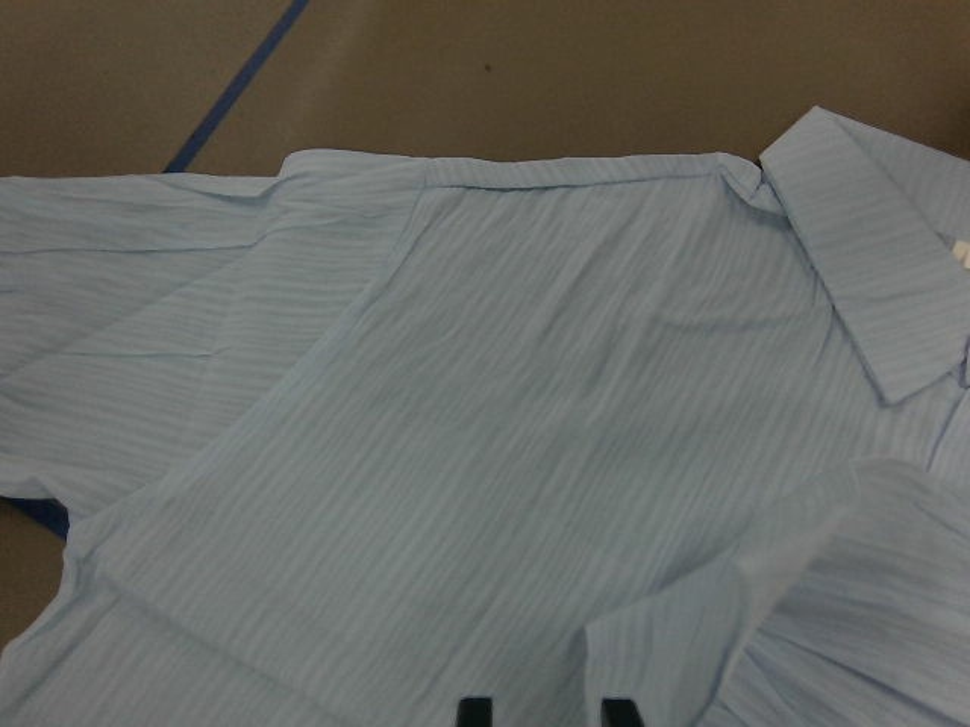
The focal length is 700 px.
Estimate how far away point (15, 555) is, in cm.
29.2
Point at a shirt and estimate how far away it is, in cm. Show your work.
Location: (564, 397)
Opposite edges: (485, 162), (485, 692)
Span in pixels = 692 − 162 = 530 px
Physical span ≈ 22.9 cm
Distance = focal length × physical span ÷ span in pixels = 700 × 22.9 ÷ 530 = 30.2 cm
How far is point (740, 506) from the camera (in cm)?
26.2
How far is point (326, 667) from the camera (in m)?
0.260
